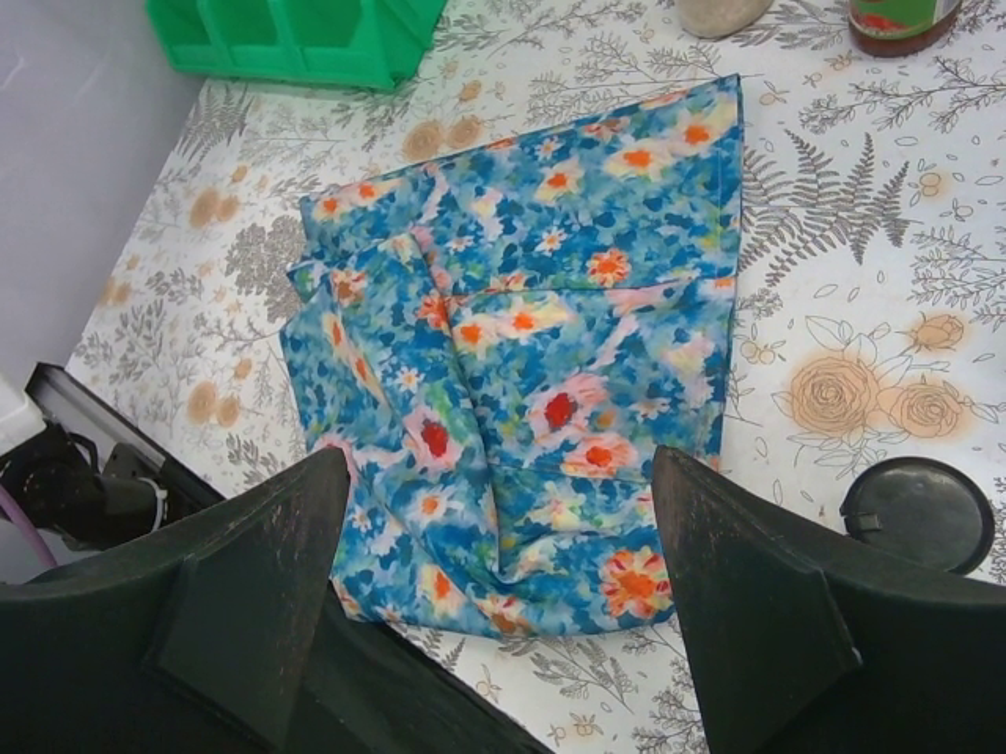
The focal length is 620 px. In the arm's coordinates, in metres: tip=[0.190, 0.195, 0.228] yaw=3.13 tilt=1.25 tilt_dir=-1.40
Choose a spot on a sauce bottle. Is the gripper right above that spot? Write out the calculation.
Sauce bottle: at (888, 27)
Spot straight below the gripper: (696, 535)
Offset right in the image ≈ 0.132 m
Offset up in the image ≈ 0.255 m
Image right, in the arm's axes = (cos(yaw), sin(yaw)) = (cos(3.13), sin(3.13)) = (-1.000, 0.012)
Image up, in the arm's axes = (-sin(yaw), cos(yaw)) = (-0.012, -1.000)
Move = offset right · image right + offset up · image up = 0.132 · (-1.000, 0.012) + 0.255 · (-0.012, -1.000) = (-0.135, -0.253) m
New position = tip + move = (0.190, 0.195) + (-0.135, -0.253) = (0.055, -0.058) m
Length of the move = √((-0.135)² + (-0.253)²) = 0.287 m
Lined up (within 0.02 m)? 0.287 ≥ 0.02, so no
